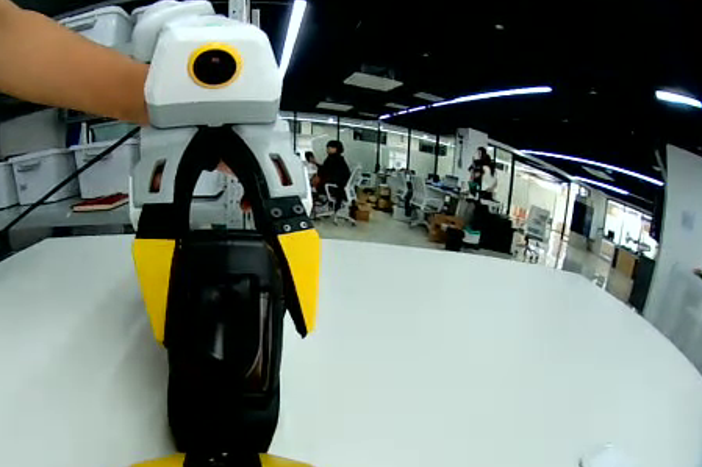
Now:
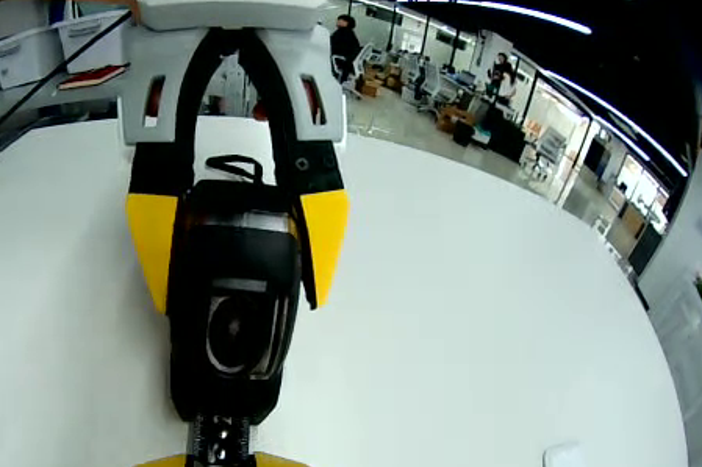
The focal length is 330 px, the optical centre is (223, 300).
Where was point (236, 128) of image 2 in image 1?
hidden
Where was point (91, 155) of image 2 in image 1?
[102, 256]
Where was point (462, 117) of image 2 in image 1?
[451, 223]
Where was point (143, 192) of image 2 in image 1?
[146, 238]
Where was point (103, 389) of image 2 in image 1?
[98, 430]
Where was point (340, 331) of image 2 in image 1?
[342, 382]
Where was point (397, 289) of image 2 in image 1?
[396, 346]
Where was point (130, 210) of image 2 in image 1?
[135, 251]
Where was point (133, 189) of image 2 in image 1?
[138, 237]
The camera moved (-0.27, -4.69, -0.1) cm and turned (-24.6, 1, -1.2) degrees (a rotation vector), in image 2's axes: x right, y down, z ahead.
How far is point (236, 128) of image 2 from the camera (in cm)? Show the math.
Match in image 1: hidden, so can't triangulate
Estimated depth ≈ 38.7 cm
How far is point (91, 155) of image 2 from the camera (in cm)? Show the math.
Match in image 1: (102, 256)
Lens distortion: too large to triangulate
Estimated depth ≈ 33.0 cm
